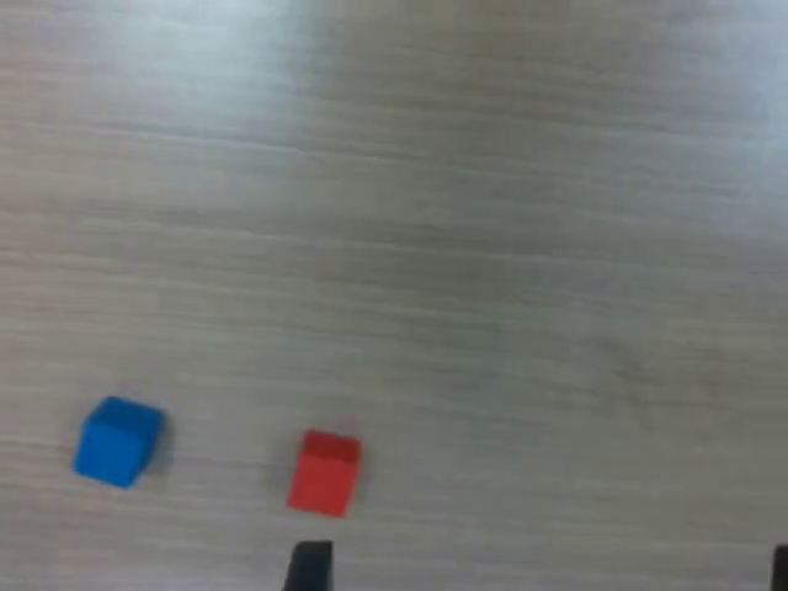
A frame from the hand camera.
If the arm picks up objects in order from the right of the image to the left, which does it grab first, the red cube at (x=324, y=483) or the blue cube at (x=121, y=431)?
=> the red cube
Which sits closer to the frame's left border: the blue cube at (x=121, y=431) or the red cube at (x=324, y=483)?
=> the blue cube
